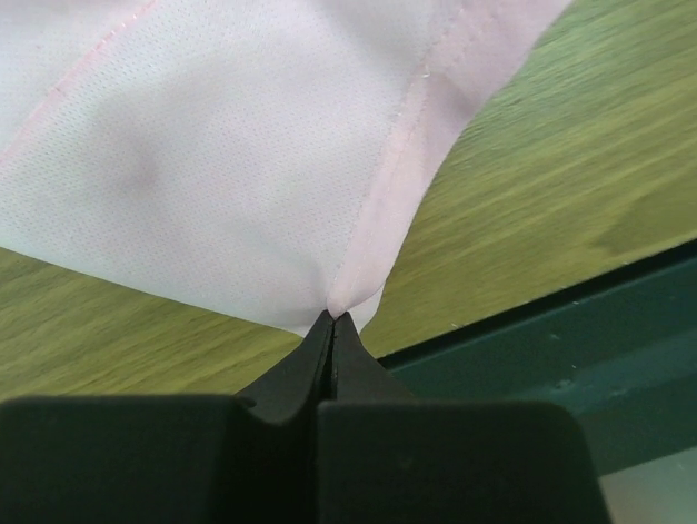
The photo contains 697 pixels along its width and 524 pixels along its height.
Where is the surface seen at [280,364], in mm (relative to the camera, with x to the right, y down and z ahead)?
(-15, 23, 99)

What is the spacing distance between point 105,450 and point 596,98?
0.521 feet

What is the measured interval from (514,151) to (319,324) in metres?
0.09

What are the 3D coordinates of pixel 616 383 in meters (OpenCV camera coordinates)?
(0.127, 0.057, 0.202)

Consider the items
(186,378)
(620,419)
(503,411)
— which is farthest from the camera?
(620,419)

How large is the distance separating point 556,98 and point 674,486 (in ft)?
0.81

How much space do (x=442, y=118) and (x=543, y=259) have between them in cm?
7.0

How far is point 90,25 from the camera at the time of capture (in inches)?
4.59

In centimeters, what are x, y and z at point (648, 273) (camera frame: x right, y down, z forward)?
(12.3, 0.5, 17.5)

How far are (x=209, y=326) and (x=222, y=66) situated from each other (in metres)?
0.10

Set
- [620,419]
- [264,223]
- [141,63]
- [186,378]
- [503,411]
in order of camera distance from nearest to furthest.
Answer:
1. [503,411]
2. [141,63]
3. [264,223]
4. [186,378]
5. [620,419]

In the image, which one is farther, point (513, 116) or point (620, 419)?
point (620, 419)

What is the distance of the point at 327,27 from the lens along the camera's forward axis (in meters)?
0.12

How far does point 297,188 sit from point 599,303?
0.13 meters

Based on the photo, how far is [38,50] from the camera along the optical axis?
118 mm

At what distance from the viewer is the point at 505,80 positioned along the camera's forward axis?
0.439 ft

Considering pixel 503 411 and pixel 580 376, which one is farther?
pixel 580 376

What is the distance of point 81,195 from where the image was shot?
0.14 meters

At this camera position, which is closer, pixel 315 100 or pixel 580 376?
pixel 315 100

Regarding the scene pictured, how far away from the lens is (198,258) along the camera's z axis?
0.15 m

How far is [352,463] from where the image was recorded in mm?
31

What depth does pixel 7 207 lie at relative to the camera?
13.6 cm

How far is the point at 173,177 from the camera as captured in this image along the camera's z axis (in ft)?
0.45
